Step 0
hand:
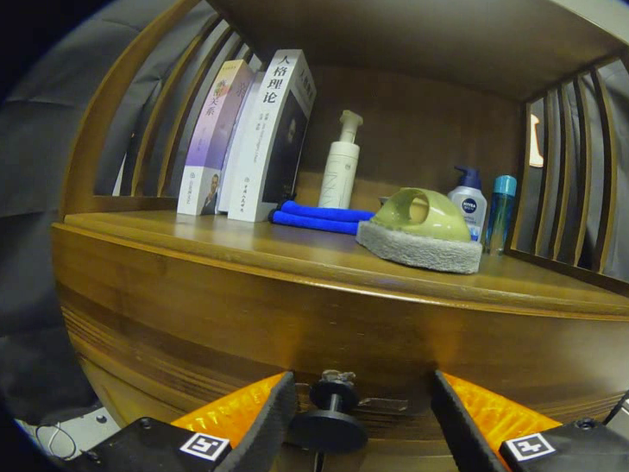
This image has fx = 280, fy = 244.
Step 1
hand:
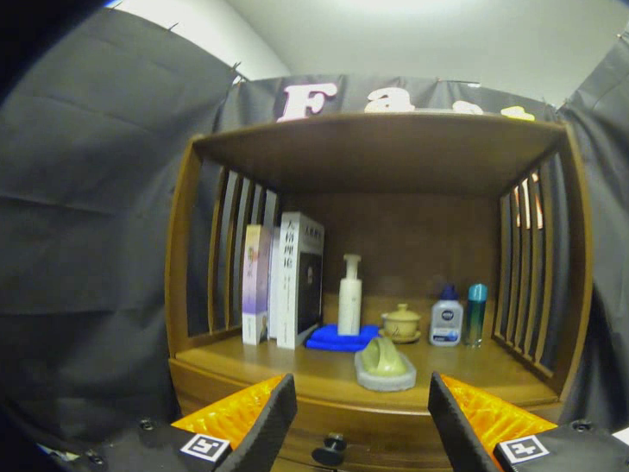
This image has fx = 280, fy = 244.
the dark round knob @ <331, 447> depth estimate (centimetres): 23.5
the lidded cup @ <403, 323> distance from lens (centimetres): 49.3
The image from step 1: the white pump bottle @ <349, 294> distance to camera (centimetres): 53.6
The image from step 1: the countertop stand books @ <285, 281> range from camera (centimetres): 48.9
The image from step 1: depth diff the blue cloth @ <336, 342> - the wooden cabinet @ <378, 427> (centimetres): 22.3
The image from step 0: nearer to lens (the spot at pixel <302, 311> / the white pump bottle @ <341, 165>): spot at pixel <302, 311>
